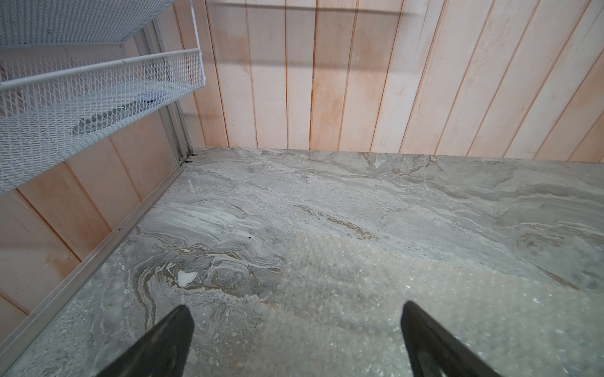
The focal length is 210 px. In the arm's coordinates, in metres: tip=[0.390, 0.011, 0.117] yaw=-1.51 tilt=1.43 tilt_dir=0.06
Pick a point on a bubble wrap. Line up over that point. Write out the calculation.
Bubble wrap: pixel (328, 330)
Going straight down, the gripper lands: below the image
Error right in the image ~ 0.028 m
Error up in the image ~ 0.039 m
Image right, in the arm's axes = (cos(yaw), sin(yaw)) = (cos(-1.51), sin(-1.51)) = (0.061, -0.998)
Image up, in the arm's axes = (-sin(yaw), cos(yaw)) = (0.998, 0.061)
Move = error right * image right + error up * image up = 0.028 * (0.061, -0.998) + 0.039 * (0.998, 0.061) = (0.041, -0.026) m
Target = tip + move = (0.390, 0.011) + (0.041, -0.026) = (0.431, -0.015) m
Length of the move = sqrt(0.041**2 + (-0.026)**2) = 0.049 m
Lined up already (within 0.02 m)? 0.049 >= 0.02, so no
